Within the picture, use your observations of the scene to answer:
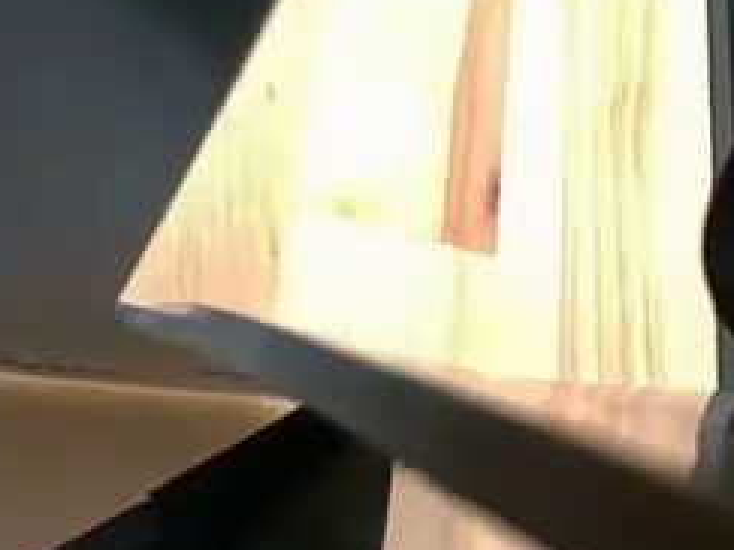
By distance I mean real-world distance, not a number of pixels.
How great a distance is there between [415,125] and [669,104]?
0.08 meters

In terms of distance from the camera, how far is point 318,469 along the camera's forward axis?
0.09 metres

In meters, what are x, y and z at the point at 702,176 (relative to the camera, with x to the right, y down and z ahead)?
(0.091, -0.027, 0.254)

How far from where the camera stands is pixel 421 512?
19.7 cm

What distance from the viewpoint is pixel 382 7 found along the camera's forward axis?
0.767 ft

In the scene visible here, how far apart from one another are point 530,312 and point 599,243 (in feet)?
0.10

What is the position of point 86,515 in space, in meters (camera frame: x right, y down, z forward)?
(-0.046, 0.040, 0.178)

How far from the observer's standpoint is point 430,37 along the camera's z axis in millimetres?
236

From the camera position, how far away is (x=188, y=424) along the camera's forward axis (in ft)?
0.62

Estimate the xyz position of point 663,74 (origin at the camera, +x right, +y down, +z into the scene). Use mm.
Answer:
(82, -56, 261)

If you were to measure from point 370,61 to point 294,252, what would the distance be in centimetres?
5.1

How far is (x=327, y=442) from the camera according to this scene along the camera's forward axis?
90 millimetres

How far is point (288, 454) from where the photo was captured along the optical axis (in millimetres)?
86

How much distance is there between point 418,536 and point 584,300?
0.227ft

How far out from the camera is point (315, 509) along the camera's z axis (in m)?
0.08

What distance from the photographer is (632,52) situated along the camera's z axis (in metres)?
0.26
